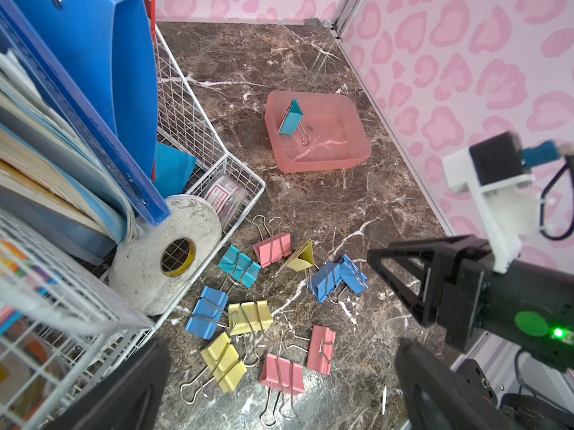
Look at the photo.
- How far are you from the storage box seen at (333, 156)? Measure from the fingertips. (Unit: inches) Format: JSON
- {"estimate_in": 15.9}
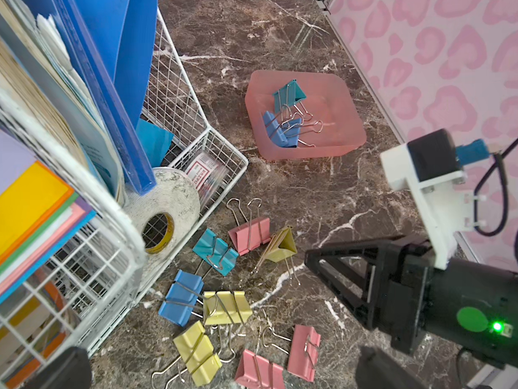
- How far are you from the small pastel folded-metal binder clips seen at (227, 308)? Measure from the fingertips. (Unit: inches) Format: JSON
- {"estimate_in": 9.2}
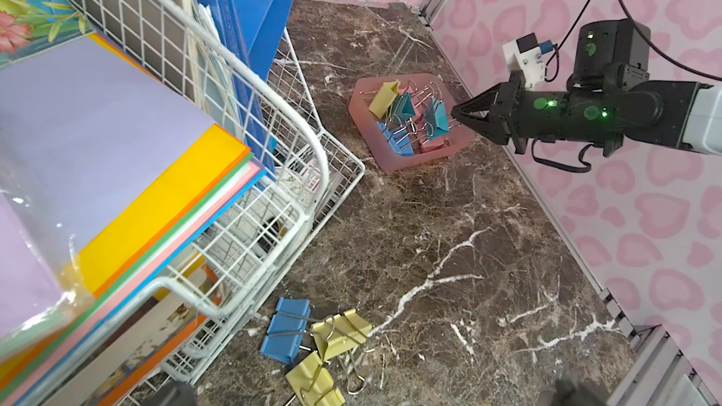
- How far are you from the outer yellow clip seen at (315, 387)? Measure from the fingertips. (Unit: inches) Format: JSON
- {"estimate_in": 10.3}
